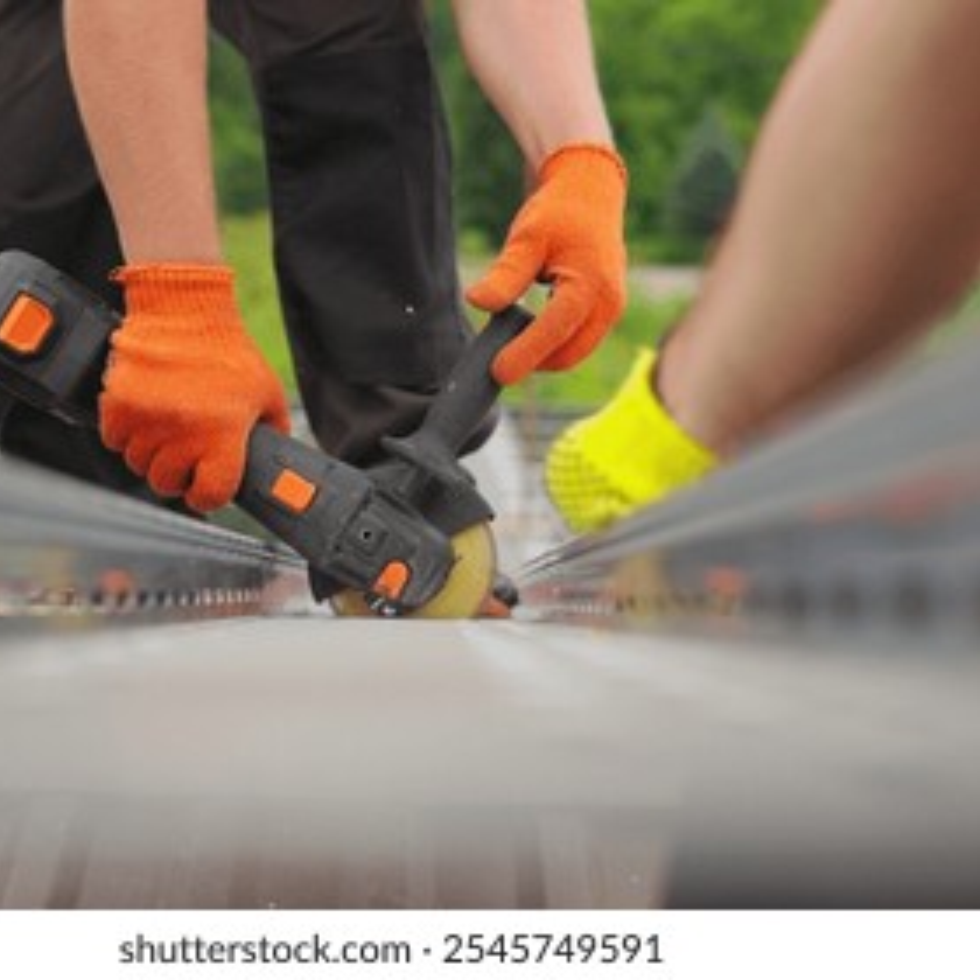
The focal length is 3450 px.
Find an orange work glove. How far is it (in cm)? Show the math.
Position in the image: (187, 383)
Opposite edges: (173, 267), (201, 509)
Apparent span = √((201 − 173)² + (509 − 267)²) = 244 px
Real span ≈ 13.5 cm
Distance = focal length × real span / apparent span = 3450 × 13.5 / 244 = 190.9 cm
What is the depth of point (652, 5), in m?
2.270
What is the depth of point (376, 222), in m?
2.138
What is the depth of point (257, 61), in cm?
209.4
